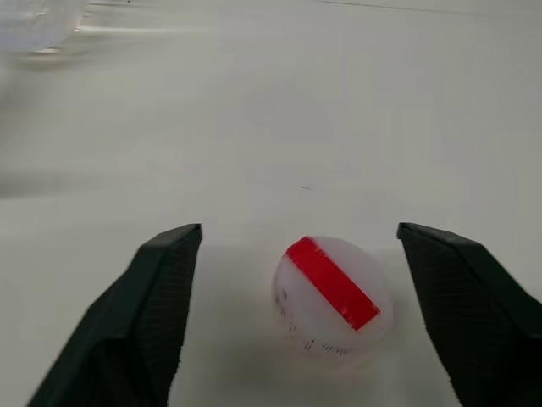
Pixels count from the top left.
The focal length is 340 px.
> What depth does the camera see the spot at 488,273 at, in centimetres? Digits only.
6.6
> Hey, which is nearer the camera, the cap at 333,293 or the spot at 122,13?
cap at 333,293
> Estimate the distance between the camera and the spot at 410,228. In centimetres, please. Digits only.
9.0
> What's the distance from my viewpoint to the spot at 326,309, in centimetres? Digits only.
8.9
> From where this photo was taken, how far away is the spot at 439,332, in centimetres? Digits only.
7.8
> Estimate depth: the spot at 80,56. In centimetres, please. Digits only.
18.8
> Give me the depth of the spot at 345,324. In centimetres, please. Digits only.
8.7
